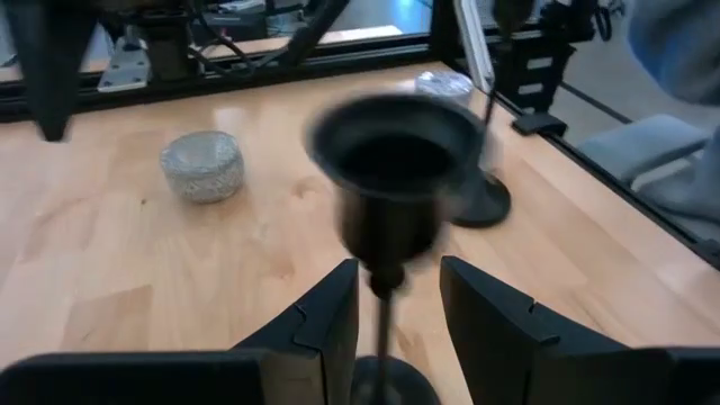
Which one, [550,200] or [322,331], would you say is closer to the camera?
[322,331]

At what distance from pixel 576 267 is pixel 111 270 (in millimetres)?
328

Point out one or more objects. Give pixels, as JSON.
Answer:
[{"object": "thin stem", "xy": [383, 309]}, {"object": "cup", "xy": [393, 146]}]

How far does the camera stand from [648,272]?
25.4 centimetres

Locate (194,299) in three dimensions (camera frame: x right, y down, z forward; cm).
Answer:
(-11.0, 6.1, 23.6)

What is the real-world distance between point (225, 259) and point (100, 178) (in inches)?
6.62

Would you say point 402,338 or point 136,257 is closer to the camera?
point 402,338

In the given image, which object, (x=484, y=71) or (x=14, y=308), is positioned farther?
(x=484, y=71)

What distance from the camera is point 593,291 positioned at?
0.794 ft

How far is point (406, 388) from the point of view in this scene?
0.184 metres

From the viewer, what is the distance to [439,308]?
0.233m

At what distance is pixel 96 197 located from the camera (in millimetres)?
309

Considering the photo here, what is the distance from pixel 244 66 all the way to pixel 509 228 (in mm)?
378

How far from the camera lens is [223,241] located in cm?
27.4

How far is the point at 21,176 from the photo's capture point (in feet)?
1.085

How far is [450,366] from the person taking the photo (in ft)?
0.672

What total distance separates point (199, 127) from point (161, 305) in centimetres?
22.5

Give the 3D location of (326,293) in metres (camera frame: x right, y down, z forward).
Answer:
(-0.008, 0.019, 0.080)
